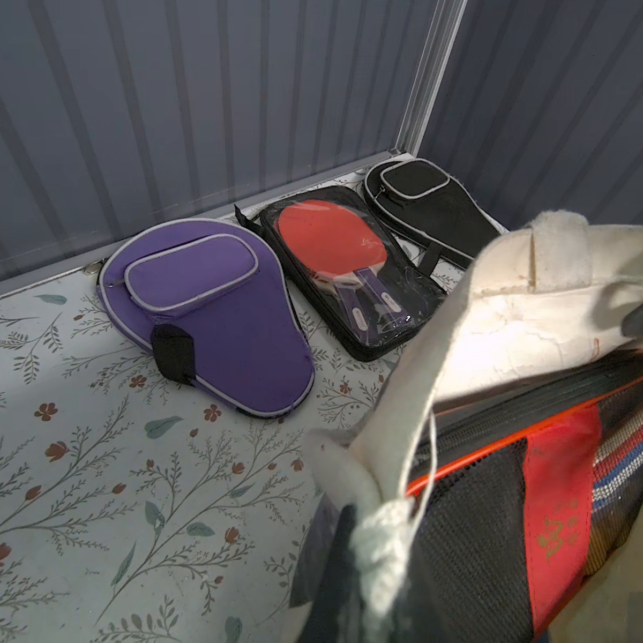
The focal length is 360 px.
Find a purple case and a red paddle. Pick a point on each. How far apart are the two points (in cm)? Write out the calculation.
Purple case: pixel (191, 286), depth ≈ 41.8 cm
Red paddle: pixel (326, 235), depth ≈ 51.4 cm
Difference in the image plane ≈ 16.5 cm
Depth difference = 51.4 - 41.8 = 9.6 cm
Straight-line distance = √(difference in the image plane² + depth difference²) = √(16.5² + 9.6²) = 19.1 cm
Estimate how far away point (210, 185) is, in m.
0.52
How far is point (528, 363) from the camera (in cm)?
18.7
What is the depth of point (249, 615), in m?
0.28
